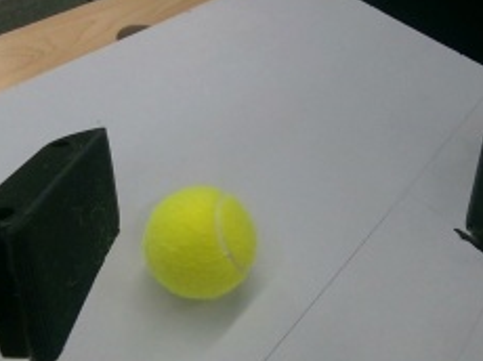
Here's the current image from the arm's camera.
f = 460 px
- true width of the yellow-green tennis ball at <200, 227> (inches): 2.5
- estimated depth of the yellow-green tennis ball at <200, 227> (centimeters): 24.5
